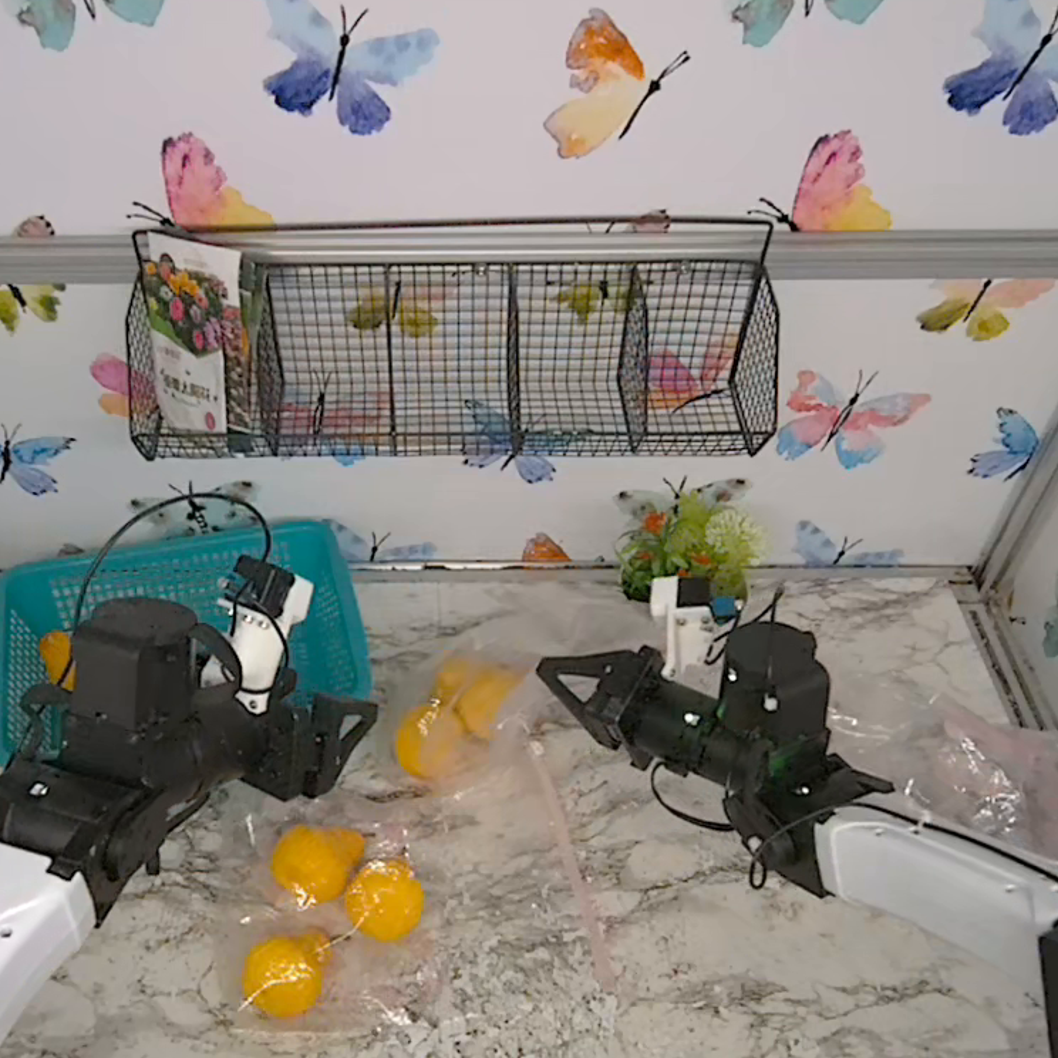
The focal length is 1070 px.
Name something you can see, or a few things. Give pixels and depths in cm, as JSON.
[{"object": "seed packet in basket", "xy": [191, 314], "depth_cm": 90.8}]
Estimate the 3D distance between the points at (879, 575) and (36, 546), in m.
0.98
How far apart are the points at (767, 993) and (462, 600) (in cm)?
52.7
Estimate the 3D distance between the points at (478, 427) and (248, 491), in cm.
27.2
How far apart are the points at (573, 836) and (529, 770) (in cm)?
7.7
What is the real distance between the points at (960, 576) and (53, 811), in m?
1.10
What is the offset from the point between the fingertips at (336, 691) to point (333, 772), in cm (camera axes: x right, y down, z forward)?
0.5, 5.2, -7.3
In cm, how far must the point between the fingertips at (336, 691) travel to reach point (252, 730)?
11.2
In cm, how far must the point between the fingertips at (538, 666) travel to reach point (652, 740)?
12.0
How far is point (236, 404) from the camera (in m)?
0.93
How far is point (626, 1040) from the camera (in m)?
0.89
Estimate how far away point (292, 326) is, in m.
0.98
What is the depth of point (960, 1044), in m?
0.89
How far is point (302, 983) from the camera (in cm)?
86.9
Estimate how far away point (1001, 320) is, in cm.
102.9
